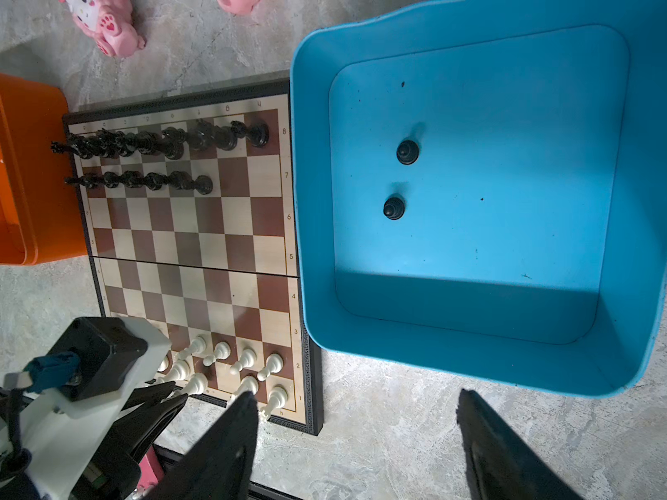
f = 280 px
Of the blue tray located at (659, 217) and pixel (645, 381), nearest the camera position is the blue tray located at (659, 217).
Measured from the camera, pixel (143, 230) is 30.5 centimetres away.
The camera sees pixel (251, 405) at a depth of 9.3 centimetres.
